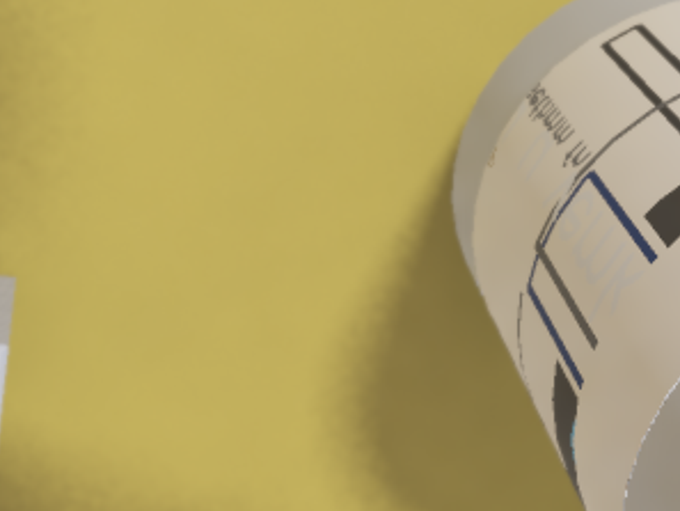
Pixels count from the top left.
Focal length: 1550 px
Q: Distance of point (191, 168) from camera < 50 centimetres?
A: yes
Q: Distance of point (159, 140) from camera < 10 centimetres?
A: no
Q: Distance of point (429, 317) from camera < 20 centimetres?
A: no
Q: Distance of point (58, 342) from camera < 20 centimetres?
A: no
Q: Distance of point (44, 374) from camera < 35 centimetres?
A: yes
Q: Distance of point (532, 145) from camera < 50 centimetres?
A: yes
Q: Camera distance of point (626, 8)?
A: 22.3 centimetres
Q: Based on this photo, what's the distance between point (429, 317) and point (532, 145)?
A: 4.8 centimetres
